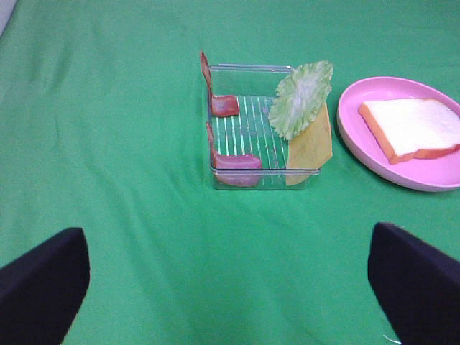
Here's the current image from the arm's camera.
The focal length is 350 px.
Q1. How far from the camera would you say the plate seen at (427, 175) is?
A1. 47.9 centimeters

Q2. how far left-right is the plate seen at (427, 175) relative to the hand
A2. 27.1 centimeters right

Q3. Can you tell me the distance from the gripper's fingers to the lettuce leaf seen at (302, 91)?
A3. 39.8 centimeters

